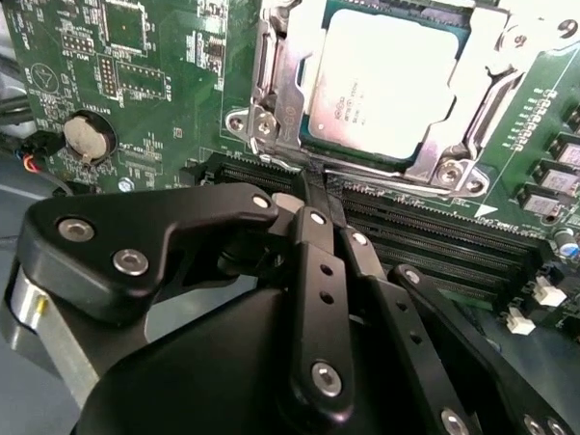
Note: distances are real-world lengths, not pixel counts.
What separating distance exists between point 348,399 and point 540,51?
11.3 cm

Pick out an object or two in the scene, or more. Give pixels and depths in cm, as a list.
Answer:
- cpu cover (485, 90): 11.8 cm

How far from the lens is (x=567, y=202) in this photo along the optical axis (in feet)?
0.46

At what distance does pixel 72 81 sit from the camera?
15.5 centimetres

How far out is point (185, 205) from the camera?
93 mm

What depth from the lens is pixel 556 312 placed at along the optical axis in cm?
17.4

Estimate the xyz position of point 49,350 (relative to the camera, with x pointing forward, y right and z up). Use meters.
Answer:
(0.070, -0.045, -0.025)

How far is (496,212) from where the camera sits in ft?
0.49

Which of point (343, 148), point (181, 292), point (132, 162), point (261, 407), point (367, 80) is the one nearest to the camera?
point (261, 407)

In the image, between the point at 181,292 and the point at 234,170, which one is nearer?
the point at 181,292

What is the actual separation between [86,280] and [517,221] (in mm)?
151

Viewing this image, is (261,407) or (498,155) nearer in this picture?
(261,407)

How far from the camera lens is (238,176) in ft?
0.53

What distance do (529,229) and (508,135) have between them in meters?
0.04

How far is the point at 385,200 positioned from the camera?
0.516ft

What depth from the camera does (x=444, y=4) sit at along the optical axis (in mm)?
108

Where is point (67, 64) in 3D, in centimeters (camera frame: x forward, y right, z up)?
(15.1, -8.9, 6.1)

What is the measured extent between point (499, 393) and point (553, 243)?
3.64 inches
